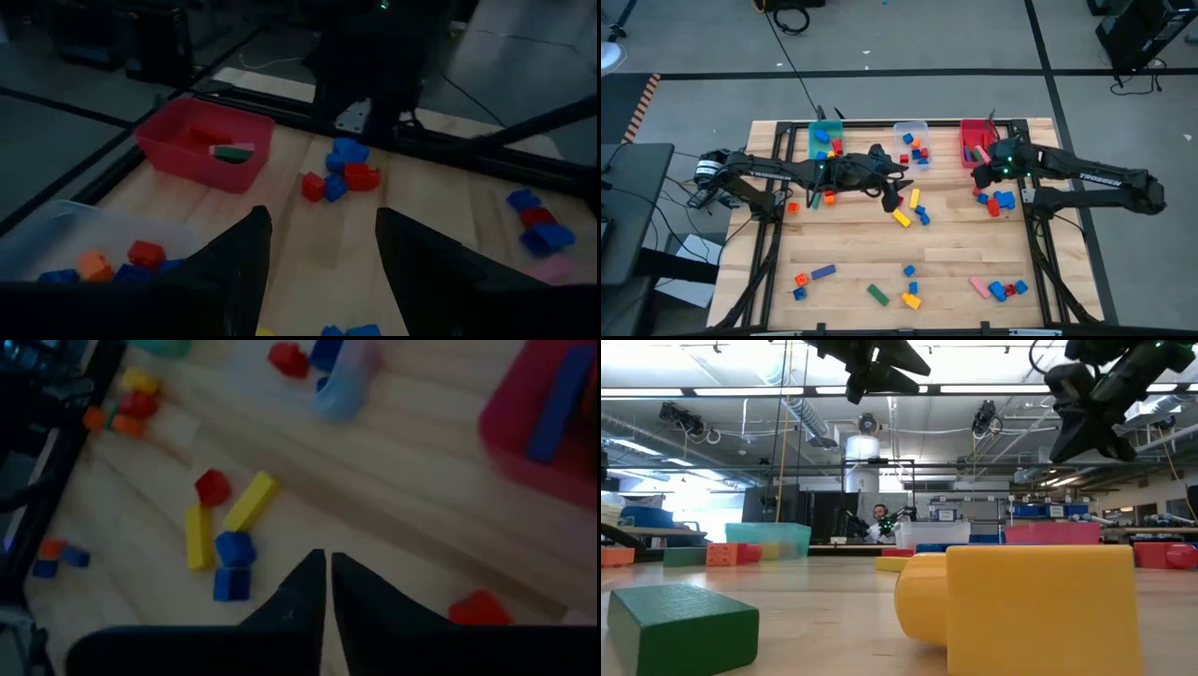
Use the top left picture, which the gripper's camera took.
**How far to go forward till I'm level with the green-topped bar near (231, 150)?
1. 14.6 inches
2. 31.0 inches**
1

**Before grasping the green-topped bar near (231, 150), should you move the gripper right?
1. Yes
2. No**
2

